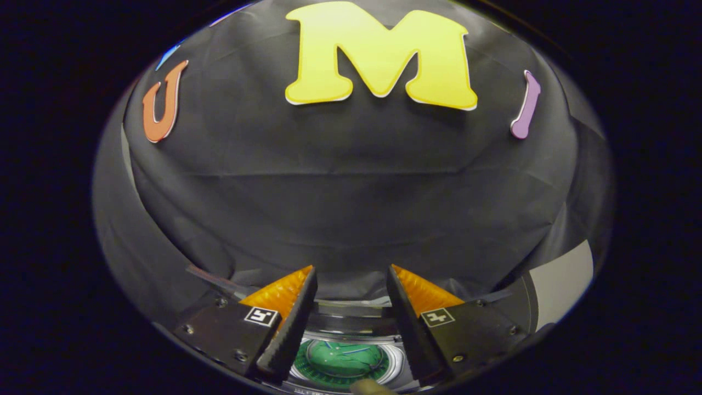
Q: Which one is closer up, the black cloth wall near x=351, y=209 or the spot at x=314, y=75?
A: the spot at x=314, y=75
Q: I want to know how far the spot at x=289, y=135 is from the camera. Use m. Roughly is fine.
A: 0.30 m
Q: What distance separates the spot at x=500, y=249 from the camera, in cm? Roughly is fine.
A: 60 cm
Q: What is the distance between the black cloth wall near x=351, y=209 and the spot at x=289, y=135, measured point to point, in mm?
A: 248 mm
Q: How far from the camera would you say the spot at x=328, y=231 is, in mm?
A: 500 mm
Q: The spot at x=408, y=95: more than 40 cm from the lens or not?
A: no
